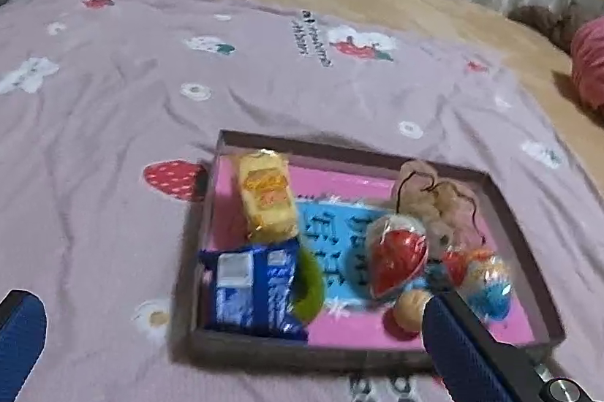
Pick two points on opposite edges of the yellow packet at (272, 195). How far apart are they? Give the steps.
Physical span ≈ 4.0 cm
Endpoints: (242, 202), (292, 191)
Span in the image = √((292 - 242)² + (202 - 191)²) = 51 px
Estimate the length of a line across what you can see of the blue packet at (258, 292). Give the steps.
Physical span ≈ 5.1 cm
Endpoints: (211, 297), (291, 290)
Span in the image = √((291 - 211)² + (297 - 290)²) = 80 px
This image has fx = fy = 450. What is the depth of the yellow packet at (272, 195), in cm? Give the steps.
Distance from the camera = focal length · physical span / span in the image = 450 · 4.0 / 51 = 35.3 cm
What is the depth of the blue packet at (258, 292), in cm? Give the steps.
Distance from the camera = focal length · physical span / span in the image = 450 · 5.1 / 80 = 28.7 cm
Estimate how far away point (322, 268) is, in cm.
35.7
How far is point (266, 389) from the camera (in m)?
0.27
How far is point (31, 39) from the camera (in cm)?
58.5
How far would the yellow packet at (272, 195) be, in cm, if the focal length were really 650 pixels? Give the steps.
Distance from the camera = focal length · physical span / span in the image = 650 · 4.0 / 51 = 51.0 cm
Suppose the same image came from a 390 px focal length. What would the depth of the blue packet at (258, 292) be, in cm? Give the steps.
Distance from the camera = focal length · physical span / span in the image = 390 · 5.1 / 80 = 24.9 cm
